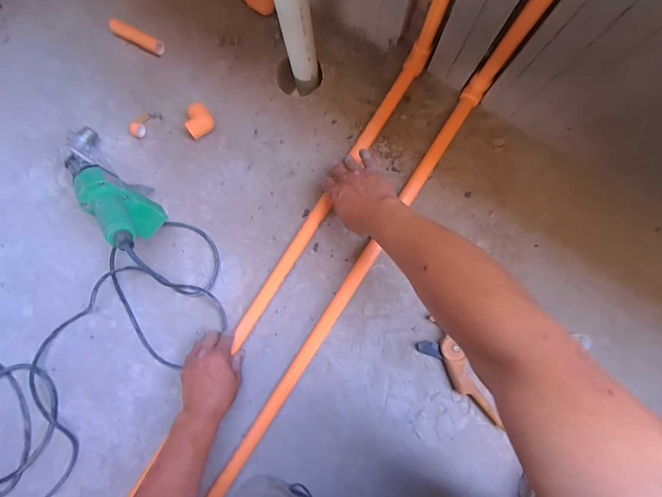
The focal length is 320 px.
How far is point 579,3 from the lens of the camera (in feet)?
1.177

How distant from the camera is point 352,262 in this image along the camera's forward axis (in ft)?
1.949

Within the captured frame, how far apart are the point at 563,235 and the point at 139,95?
84.0 cm

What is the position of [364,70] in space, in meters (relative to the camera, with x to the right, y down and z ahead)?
(0.063, -0.340, 0.618)

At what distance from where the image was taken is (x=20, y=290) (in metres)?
0.626

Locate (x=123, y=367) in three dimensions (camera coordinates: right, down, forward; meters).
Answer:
(-0.382, 0.220, 0.595)

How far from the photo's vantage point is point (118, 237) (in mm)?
390

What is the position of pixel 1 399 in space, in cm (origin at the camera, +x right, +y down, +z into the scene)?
(-62.9, 28.9, 61.5)

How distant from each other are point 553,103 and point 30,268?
0.972 meters

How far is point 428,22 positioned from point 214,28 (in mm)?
406

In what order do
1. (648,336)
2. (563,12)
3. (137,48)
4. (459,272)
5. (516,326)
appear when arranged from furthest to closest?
(137,48)
(648,336)
(563,12)
(459,272)
(516,326)

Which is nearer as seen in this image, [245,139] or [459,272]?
[459,272]

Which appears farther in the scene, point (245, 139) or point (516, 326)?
point (245, 139)

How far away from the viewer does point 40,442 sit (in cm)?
59.3

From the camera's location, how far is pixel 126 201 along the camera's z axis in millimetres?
477

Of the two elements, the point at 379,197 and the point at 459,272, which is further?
the point at 379,197

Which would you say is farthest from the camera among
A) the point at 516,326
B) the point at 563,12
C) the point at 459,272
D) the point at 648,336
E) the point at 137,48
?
the point at 137,48

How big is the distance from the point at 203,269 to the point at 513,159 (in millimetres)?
603

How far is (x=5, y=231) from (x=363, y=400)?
2.479ft

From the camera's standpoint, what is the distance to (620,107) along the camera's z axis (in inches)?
17.69

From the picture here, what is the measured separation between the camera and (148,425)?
587 millimetres

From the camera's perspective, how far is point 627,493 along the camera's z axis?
0.167 m

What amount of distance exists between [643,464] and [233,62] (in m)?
0.748
